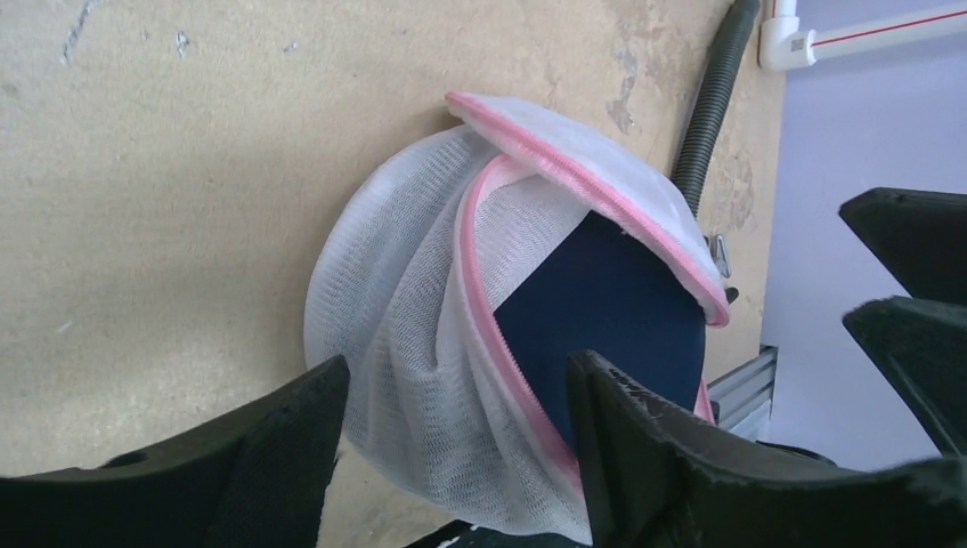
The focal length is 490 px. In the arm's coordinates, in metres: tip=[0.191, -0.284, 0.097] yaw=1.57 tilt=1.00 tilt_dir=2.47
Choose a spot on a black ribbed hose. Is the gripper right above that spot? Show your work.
Black ribbed hose: pixel (737, 25)
Going straight down, the gripper lands at: (465, 361)
Gap right in the image ≈ 0.366 m
Gap up in the image ≈ 0.214 m
Image right, in the arm's axes = (cos(yaw), sin(yaw)) = (cos(1.57), sin(1.57)) = (0.001, 1.000)
Image up, in the arm's axes = (-sin(yaw), cos(yaw)) = (-1.000, 0.001)
Move = gap right × image right + gap up × image up = 0.366 × (0.001, 1.000) + 0.214 × (-1.000, 0.001) = (-0.214, 0.366) m
Target = tip + move = (0.191, -0.284) + (-0.214, 0.366) = (-0.023, 0.082) m
Length of the move = √((-0.214)² + 0.366²) = 0.424 m
Lined up (within 0.02 m)? 0.424 ≥ 0.02, so no
